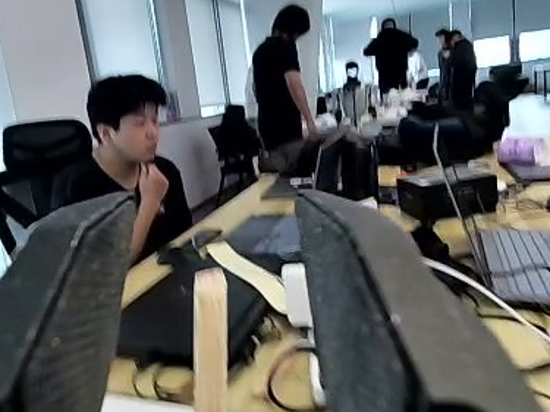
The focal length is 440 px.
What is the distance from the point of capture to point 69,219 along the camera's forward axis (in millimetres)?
75

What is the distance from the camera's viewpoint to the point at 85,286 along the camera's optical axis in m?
0.068

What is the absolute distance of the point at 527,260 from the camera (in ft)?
2.709

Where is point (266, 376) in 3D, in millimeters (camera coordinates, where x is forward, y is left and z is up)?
(591, 13, -218)

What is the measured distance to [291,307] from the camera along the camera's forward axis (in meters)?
0.662

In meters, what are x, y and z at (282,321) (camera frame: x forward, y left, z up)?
(0.709, -0.009, -0.179)

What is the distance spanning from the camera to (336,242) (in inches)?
3.04

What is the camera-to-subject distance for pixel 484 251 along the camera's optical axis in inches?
34.26

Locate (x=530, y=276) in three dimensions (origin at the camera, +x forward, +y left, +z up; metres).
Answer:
(0.774, -0.397, -0.108)

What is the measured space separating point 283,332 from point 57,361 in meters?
0.646

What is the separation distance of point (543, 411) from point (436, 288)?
1.8cm

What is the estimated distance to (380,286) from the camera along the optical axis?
0.216 ft

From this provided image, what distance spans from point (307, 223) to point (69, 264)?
0.048 metres

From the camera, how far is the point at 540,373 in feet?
1.866

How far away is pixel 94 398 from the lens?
7.5cm
